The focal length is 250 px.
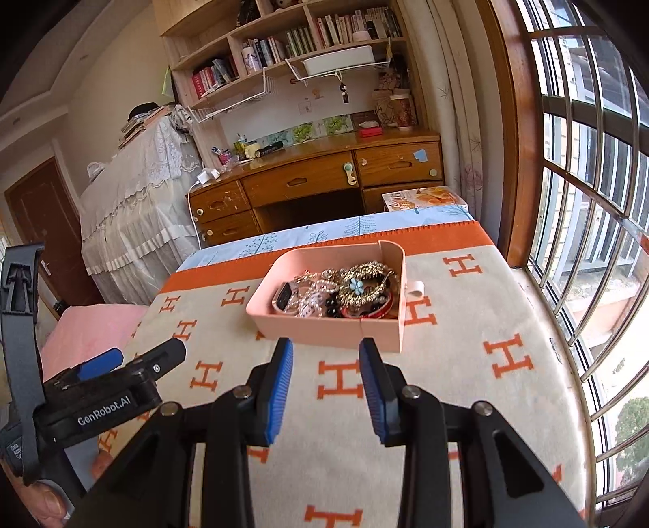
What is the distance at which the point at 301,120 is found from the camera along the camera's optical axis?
4.015ft

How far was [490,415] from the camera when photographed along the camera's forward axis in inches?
2.28

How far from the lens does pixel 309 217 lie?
1354 mm

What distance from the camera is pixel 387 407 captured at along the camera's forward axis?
70 millimetres

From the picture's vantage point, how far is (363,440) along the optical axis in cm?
17.7

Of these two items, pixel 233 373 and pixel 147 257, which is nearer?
pixel 233 373

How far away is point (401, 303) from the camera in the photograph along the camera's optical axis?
223mm

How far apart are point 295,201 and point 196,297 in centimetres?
102.4

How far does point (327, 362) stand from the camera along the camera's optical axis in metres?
0.251

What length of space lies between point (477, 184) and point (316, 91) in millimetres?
988

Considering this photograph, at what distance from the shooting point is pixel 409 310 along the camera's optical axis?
0.895 ft

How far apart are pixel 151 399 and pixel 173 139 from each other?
4.658 feet

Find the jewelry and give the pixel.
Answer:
(345, 291)

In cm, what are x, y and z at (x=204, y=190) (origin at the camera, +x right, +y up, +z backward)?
(-57.3, 42.0, -101.8)

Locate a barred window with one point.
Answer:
[588, 203]

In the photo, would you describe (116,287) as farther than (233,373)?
Yes

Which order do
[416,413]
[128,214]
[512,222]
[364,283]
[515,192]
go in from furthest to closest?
1. [128,214]
2. [512,222]
3. [515,192]
4. [364,283]
5. [416,413]

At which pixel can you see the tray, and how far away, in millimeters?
[321,325], 242 millimeters

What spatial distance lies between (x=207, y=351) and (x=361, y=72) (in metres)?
1.420

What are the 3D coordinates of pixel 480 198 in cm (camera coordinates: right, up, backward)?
(60.2, 31.9, -79.4)
